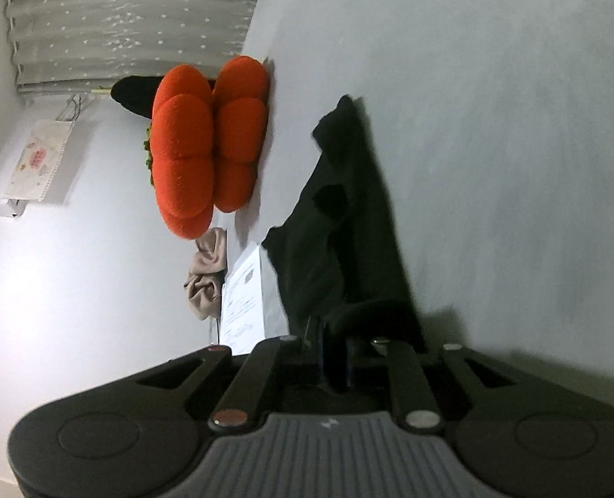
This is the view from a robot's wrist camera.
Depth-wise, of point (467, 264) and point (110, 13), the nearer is point (467, 264).
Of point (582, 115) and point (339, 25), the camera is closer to point (582, 115).
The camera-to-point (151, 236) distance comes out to 198.5cm.
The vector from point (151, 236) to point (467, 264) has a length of 215.5cm.
